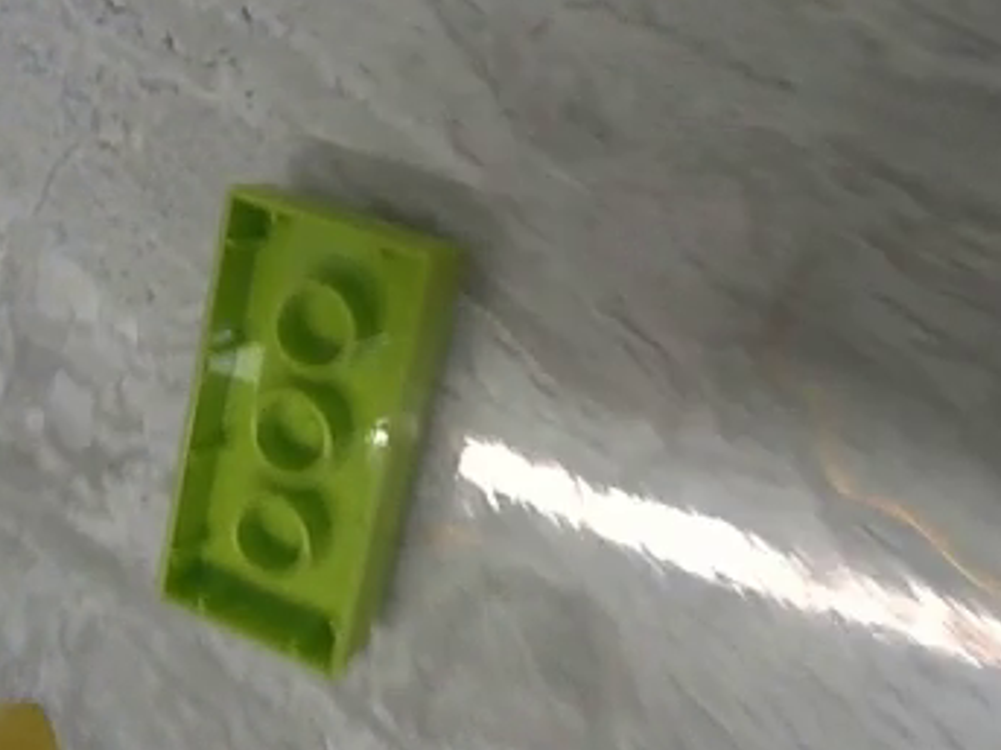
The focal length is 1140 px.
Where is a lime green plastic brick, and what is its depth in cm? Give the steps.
Location: (334, 302)
Endpoints: (190, 405), (417, 460)
Span in the image = √((417 - 190)² + (460 - 405)²) = 234 px
True span ≈ 3.3 cm
Depth = focal length × true span / span in the image = 1140 × 3.3 / 234 = 16.1 cm
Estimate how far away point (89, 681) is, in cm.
19.5
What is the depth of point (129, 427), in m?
0.182
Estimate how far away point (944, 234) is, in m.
0.136
